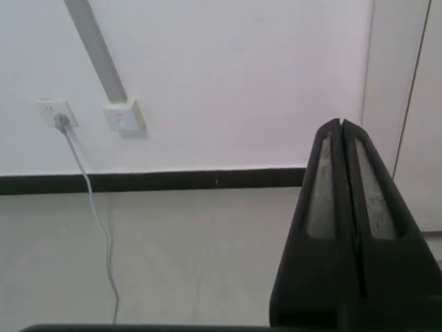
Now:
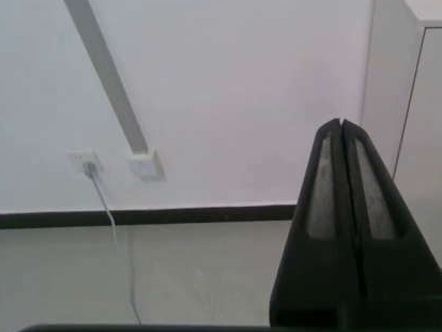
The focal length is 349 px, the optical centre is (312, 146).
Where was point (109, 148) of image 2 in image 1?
[83, 96]
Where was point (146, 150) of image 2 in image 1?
[124, 99]
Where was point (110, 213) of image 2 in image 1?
[87, 177]
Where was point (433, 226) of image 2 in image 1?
out of view
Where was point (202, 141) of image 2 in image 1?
[188, 89]
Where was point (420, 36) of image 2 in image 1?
out of view
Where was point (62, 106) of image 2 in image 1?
[26, 43]
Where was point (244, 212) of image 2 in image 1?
[236, 177]
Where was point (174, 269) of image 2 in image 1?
[158, 238]
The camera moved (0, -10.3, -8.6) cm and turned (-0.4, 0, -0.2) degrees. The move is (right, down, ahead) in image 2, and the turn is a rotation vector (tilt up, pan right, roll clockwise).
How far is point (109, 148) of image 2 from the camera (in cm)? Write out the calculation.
Match in image 1: (83, 96)
Lens distortion: small
Without the rotation = (83, 96) rotated by (0.4, 0, 0.2) degrees = (83, 93)
Shift in y = 93 - 148 = -55 px
Pixels from centre = 93 - 146 = -53 px
Depth = (focal length * move down - pixels from centre * move ahead) / shift = (349 * (-10.3) - (-53) * (-8.6)) / (-55) = (-3594.7 - 455.8) / (-55) = -4050.5 / (-55) = 73.6 cm
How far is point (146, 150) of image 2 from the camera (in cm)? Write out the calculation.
Match in image 1: (124, 99)
Lens distortion: small
Without the rotation = (124, 99) rotated by (0.4, 0, 0.2) degrees = (124, 96)
Shift in y = 96 - 150 = -54 px
Pixels from centre = 96 - 146 = -50 px
Depth = (focal length * move down - pixels from centre * move ahead) / shift = (349 * (-10.3) - (-50) * (-8.6)) / (-54) = (-3594.7 - 430) / (-54) = -4024.7 / (-54) = 74.5 cm
